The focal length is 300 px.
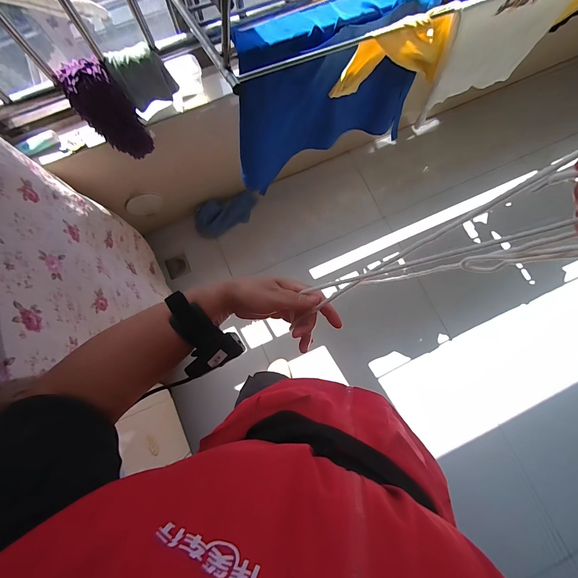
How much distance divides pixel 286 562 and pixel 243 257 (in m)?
1.277

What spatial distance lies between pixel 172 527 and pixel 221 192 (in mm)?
1357

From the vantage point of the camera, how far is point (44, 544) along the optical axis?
0.513 ft

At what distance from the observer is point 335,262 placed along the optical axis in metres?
1.423

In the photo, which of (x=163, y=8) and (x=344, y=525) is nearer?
(x=344, y=525)

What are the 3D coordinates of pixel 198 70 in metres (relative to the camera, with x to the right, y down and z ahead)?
(-0.257, -0.618, 0.836)

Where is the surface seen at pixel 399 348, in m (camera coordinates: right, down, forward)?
(0.492, 0.264, 1.315)

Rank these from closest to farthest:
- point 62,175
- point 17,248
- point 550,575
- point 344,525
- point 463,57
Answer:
1. point 344,525
2. point 17,248
3. point 463,57
4. point 62,175
5. point 550,575

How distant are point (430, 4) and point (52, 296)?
1011 millimetres

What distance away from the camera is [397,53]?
0.644 m

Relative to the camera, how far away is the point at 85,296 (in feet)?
2.393

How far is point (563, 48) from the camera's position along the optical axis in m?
1.525

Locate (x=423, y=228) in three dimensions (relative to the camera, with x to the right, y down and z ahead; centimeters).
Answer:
(61.8, -28.0, 136.6)

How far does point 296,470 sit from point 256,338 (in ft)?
3.756

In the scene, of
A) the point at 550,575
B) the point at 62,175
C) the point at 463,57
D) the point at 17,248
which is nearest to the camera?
the point at 17,248

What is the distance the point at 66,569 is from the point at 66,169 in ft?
3.541

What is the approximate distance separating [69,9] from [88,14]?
33.1 cm

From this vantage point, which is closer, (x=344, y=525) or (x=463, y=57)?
(x=344, y=525)

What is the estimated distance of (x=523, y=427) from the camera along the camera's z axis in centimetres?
123.8

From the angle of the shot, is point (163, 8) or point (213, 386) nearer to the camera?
point (163, 8)

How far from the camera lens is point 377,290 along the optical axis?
133.0cm

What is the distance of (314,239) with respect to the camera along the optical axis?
144.2cm

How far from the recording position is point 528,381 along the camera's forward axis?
121.6cm
